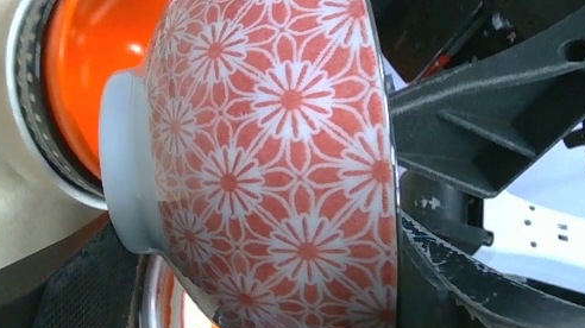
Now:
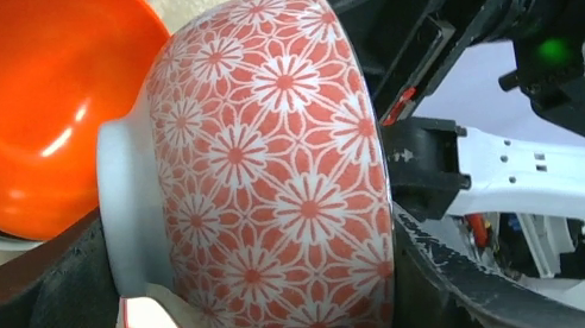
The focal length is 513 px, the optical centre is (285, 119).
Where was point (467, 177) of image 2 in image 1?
[490, 234]
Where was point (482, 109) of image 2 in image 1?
hidden
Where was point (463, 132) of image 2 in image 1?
[493, 195]
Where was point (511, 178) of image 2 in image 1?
[533, 243]
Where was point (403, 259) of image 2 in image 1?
on the gripper
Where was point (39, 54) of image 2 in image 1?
[152, 28]
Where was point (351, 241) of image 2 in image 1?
moved
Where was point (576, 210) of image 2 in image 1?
out of view
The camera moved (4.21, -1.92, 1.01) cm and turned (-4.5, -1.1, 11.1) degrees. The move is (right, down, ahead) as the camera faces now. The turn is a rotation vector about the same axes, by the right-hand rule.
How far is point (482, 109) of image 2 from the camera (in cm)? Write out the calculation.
Same point in image 1: hidden, so can't triangulate
Depth by eye ≈ 72.1 cm
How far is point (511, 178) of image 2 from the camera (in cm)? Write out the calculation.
Same point in image 1: (533, 243)
Lens distortion: small
Corrected for the turn = (533, 243) rotated by (4.5, 1.1, -11.1) degrees = (558, 152)
Shift in x = 558 - 511 = 47 px
Pixels from centre = 558 - 285 = 273 px
Depth = (focal length · move right - pixels from centre · move ahead) / shift = (513 · 4.21 - 273 · 1.01) / 47 = (2159.73 - 275.73) / 47 = 1884 / 47 = 40.1 cm
